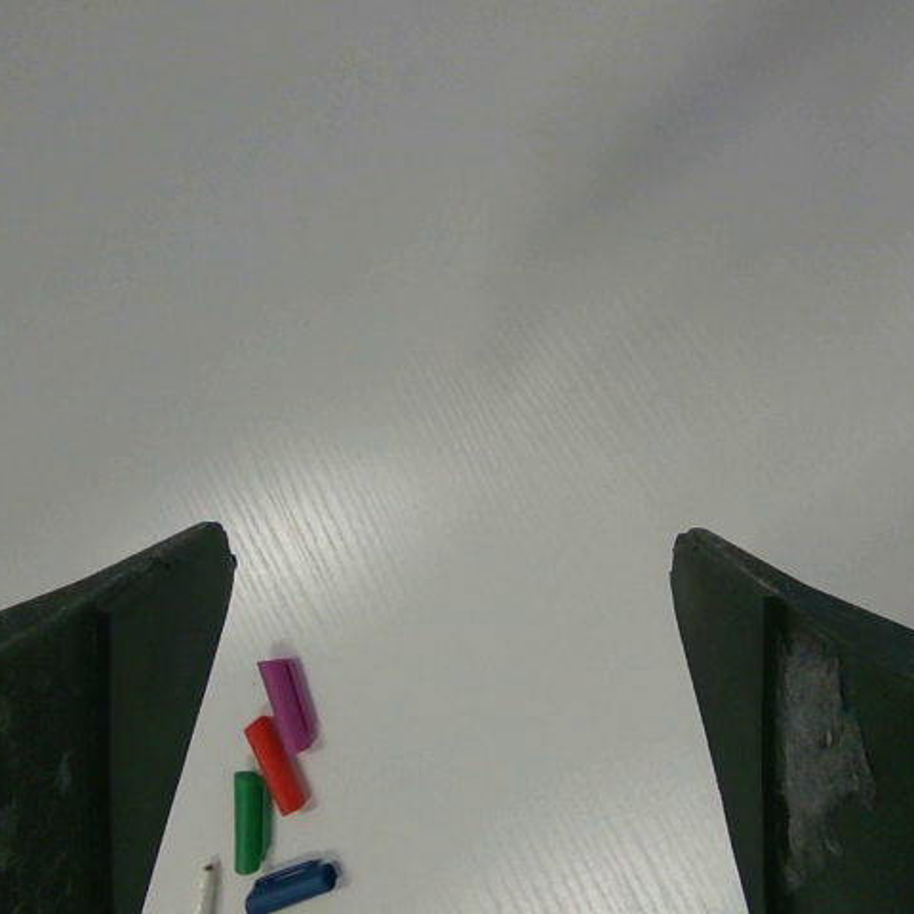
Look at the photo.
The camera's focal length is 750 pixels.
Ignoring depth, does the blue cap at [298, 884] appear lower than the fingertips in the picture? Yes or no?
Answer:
Yes.
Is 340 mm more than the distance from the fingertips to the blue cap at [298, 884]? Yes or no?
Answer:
Yes.
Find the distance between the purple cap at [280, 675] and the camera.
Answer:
323 mm.
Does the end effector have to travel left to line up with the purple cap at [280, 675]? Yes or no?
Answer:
Yes.
